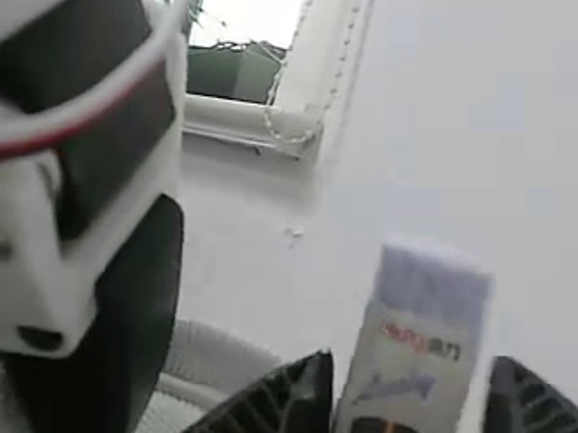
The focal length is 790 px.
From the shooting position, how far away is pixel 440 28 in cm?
55.8

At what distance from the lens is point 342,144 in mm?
612

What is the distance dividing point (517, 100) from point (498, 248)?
98 millimetres

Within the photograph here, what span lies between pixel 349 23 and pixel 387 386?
53.7 centimetres

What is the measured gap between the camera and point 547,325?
0.469 m

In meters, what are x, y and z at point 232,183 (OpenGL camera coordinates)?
(-0.049, 0.029, -0.701)

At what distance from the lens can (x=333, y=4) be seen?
2.105ft

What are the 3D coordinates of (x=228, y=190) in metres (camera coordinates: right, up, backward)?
(-0.052, 0.023, -0.704)

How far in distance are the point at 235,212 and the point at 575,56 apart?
0.327 meters

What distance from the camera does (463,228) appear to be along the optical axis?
521 mm

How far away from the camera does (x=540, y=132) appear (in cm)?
48.9

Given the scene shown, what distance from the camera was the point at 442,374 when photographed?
0.392 ft

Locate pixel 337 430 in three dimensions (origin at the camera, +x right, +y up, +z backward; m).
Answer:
(0.007, -0.033, -0.121)

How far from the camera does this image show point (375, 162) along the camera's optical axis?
0.585 meters

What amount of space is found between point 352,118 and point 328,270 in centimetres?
11.9

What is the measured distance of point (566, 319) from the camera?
46.0 cm

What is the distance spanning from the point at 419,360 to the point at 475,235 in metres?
0.407
